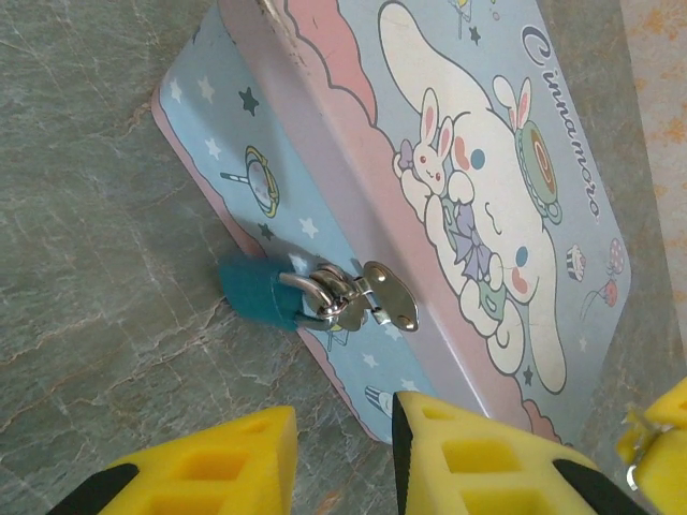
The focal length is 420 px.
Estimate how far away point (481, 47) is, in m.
0.131
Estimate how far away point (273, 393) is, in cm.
15.6
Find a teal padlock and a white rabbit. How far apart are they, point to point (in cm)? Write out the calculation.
Teal padlock: at (263, 289), depth ~ 12.9 cm
White rabbit: at (487, 181), depth ~ 12.5 cm
Gap in the image plane ~ 7.4 cm
Depth gap = 12.9 - 12.5 = 0.4 cm
Distance = sqrt(gap in the image plane**2 + depth gap**2) = sqrt(7.4**2 + 0.4**2) = 7.4 cm
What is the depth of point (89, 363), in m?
0.120
